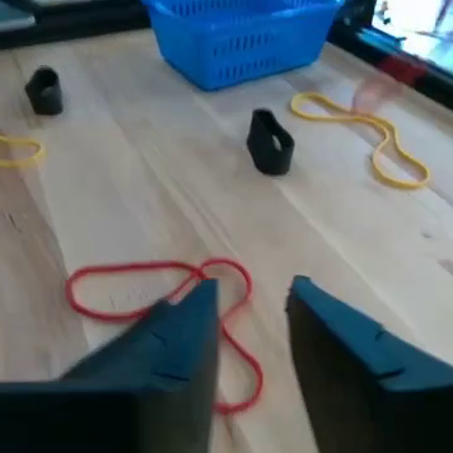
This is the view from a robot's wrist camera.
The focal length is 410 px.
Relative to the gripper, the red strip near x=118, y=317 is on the left.
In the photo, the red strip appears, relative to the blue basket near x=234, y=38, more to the left.
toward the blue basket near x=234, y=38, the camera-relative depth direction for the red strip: farther
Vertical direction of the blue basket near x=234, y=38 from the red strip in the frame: up
